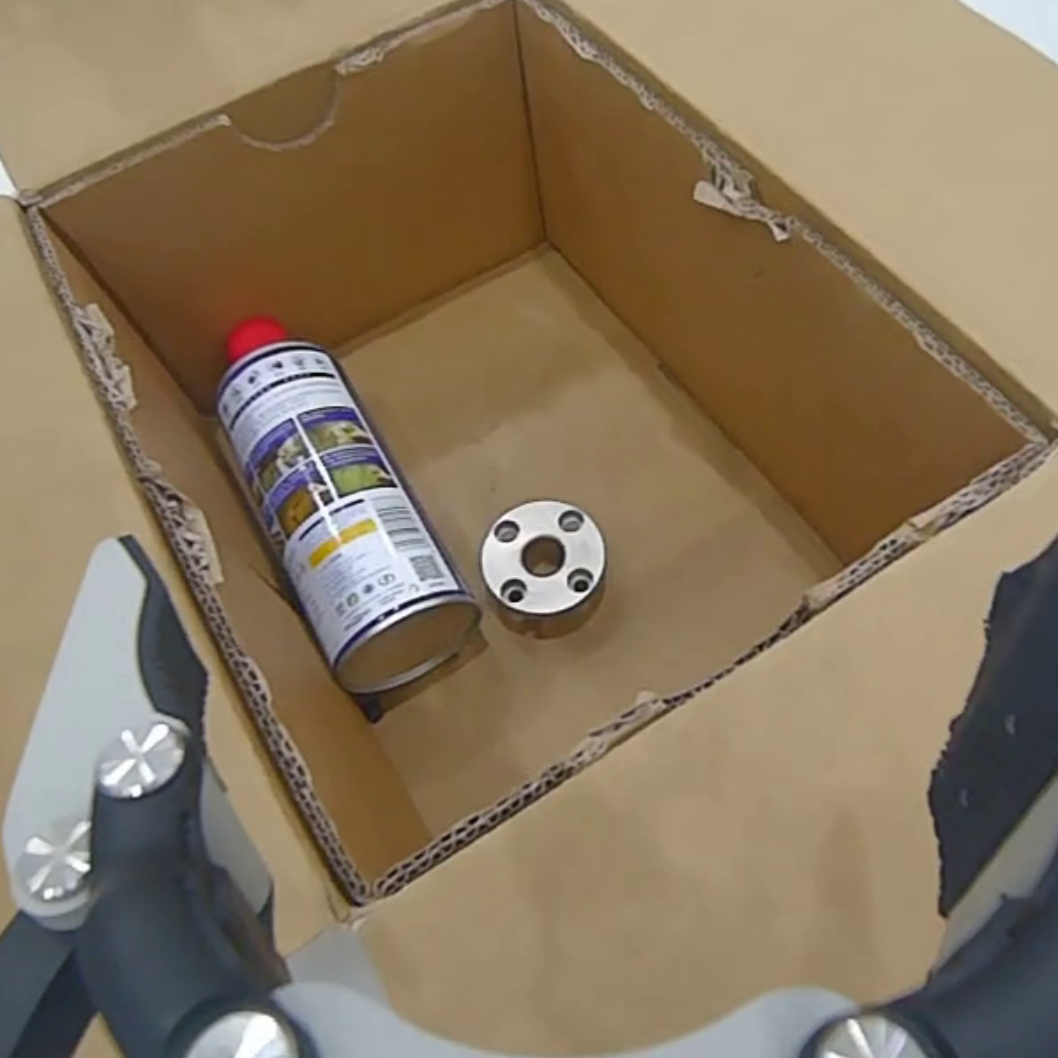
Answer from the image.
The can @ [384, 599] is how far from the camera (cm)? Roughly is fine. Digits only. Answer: 33
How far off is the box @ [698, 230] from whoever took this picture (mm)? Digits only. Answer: 349
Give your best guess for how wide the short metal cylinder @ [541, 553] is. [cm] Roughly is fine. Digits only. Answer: 6
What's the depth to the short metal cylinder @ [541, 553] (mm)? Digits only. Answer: 391
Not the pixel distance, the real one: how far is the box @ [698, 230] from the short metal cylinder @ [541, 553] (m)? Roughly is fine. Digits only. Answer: 0.16
